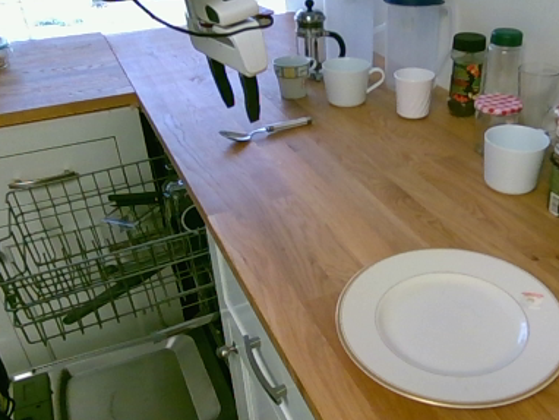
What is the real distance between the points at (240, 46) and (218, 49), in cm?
9.3
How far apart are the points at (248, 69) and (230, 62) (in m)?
0.058
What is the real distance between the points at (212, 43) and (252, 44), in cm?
11.0
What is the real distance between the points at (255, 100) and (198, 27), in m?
0.155
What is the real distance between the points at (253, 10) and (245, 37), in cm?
4.0
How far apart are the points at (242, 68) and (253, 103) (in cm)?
7.9
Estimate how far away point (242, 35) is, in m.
0.821
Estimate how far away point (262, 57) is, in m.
0.850
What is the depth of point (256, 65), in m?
0.848
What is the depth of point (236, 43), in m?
0.822
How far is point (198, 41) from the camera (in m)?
0.953
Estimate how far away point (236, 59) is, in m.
0.862
